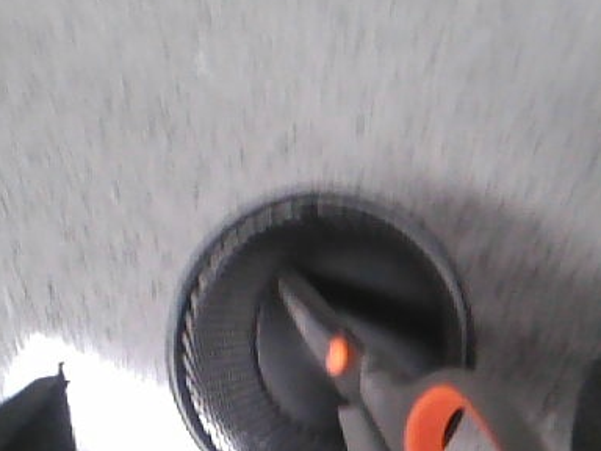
**camera to pixel [374, 328] distance pls**
11.9 inches.

**Who is nearer to the camera, pixel [368, 184] or pixel [462, 398]?**
Pixel [462, 398].

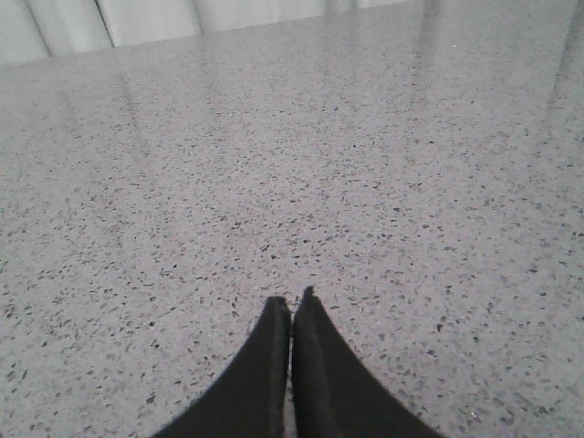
**camera to pixel [360, 117] distance pls**
12.1 inches.

**Who is nearer to the camera, pixel [26, 196] or pixel [284, 362]?**
Pixel [284, 362].

